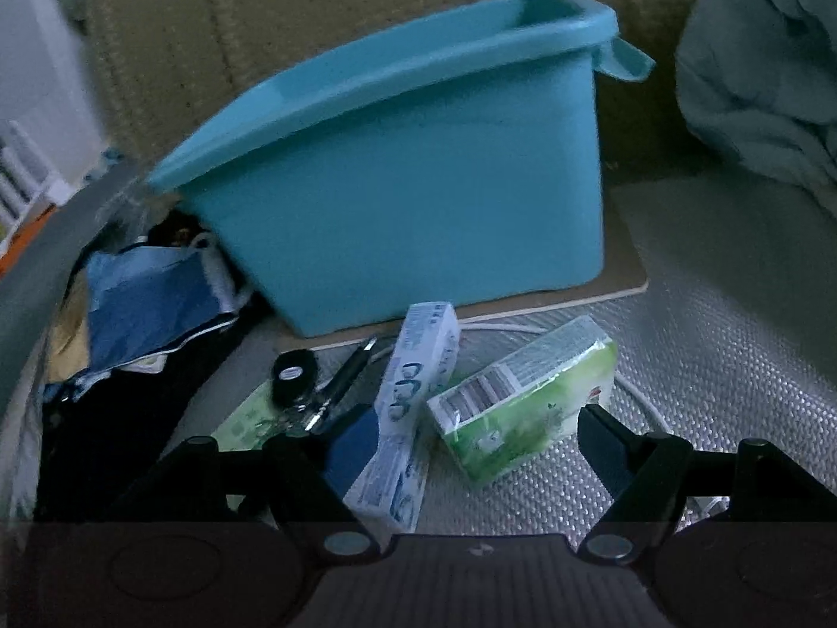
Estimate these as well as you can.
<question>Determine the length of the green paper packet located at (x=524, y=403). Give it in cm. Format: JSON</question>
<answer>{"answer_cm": 7.3}</answer>
